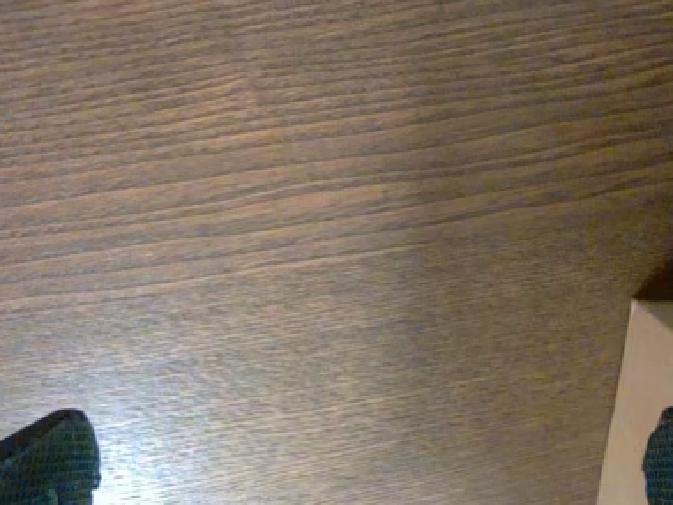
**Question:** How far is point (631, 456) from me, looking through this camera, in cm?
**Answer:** 19.0 cm

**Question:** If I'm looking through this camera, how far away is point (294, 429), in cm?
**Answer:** 20.6 cm

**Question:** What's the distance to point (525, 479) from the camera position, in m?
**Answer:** 0.212 m

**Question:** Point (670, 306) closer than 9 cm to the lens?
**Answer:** no

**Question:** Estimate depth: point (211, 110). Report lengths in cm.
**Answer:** 17.4 cm

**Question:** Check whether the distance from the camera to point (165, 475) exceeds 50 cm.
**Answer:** no

